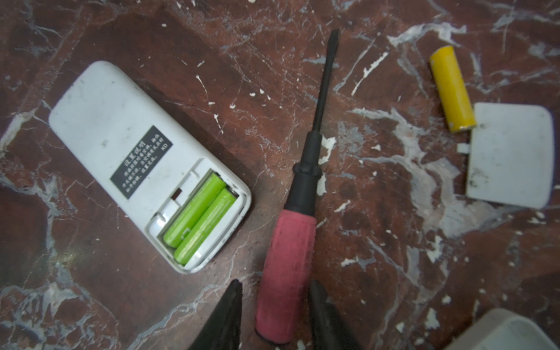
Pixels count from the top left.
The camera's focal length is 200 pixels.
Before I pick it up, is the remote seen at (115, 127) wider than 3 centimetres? yes
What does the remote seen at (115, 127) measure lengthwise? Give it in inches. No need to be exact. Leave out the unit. 5
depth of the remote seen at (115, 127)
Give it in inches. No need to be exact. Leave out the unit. 5
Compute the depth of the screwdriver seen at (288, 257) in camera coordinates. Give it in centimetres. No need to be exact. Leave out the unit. 9
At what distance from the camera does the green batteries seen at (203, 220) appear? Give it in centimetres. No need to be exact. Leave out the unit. 10
